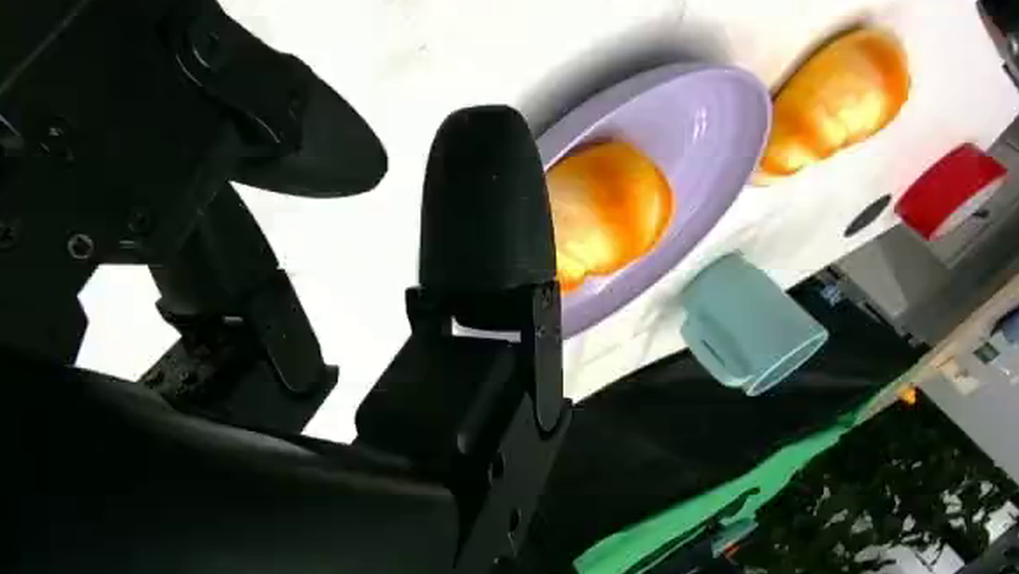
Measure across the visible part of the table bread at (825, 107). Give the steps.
Physical size ≈ 5.6 cm
Edges: (802, 60), (845, 148)
Size in pixels = √((845 − 802)² + (148 − 60)²) = 98 px
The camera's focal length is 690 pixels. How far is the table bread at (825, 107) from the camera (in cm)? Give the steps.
Distance = focal length × physical size ÷ size in pixels = 690 × 5.6 ÷ 98 = 39.4 cm
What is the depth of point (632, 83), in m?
0.280
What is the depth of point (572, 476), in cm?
100.3
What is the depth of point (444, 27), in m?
0.228
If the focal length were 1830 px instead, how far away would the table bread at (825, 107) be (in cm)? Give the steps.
Distance = focal length × physical size ÷ size in pixels = 1830 × 5.6 ÷ 98 = 104.6 cm
